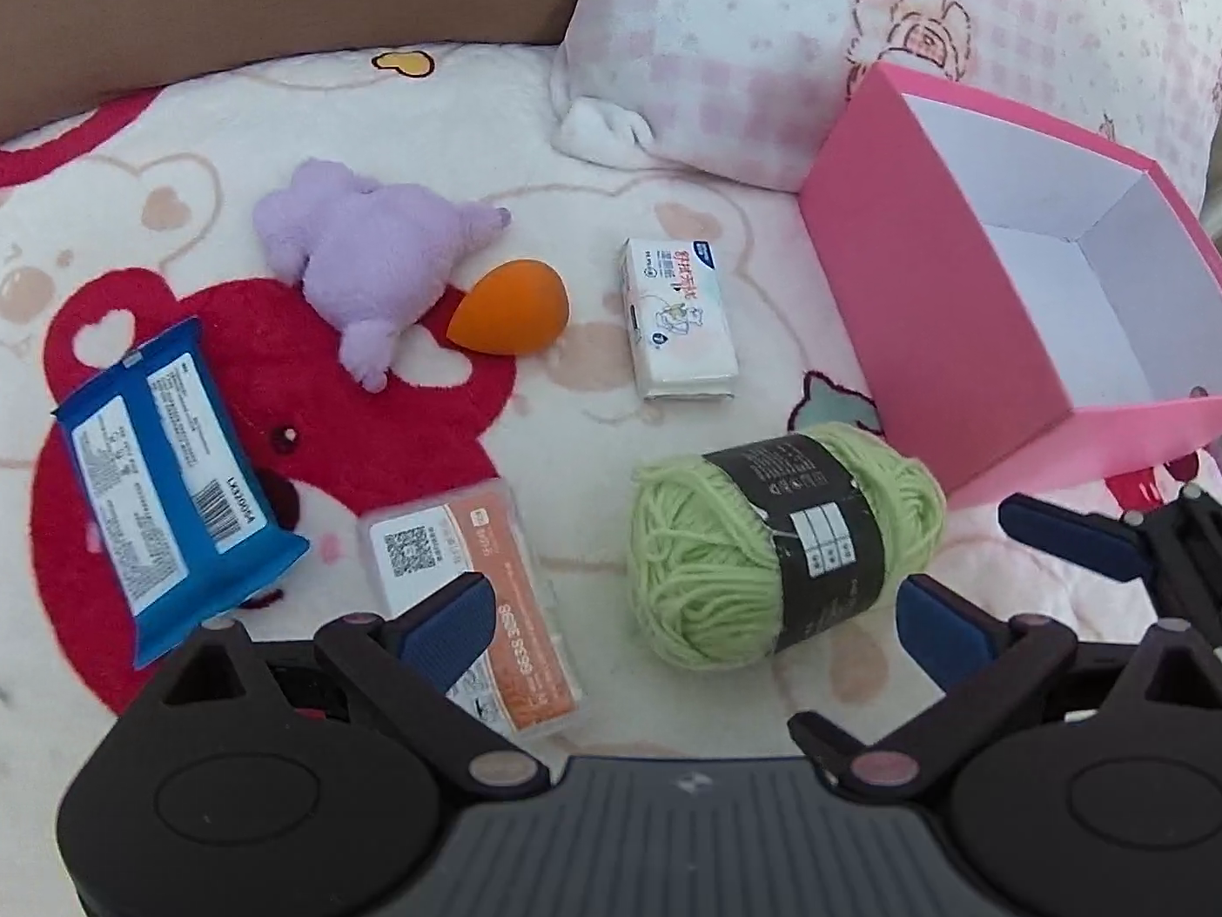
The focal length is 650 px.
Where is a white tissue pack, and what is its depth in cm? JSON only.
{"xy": [681, 323], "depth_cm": 29.1}
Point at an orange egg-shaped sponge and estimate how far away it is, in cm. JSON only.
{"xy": [511, 319], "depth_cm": 26.2}
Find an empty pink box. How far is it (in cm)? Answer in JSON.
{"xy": [1059, 327], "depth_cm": 40.4}
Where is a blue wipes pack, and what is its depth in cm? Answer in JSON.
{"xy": [167, 475], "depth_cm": 18.5}
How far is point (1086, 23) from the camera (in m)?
0.355
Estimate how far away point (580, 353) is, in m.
0.290
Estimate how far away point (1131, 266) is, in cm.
41.7
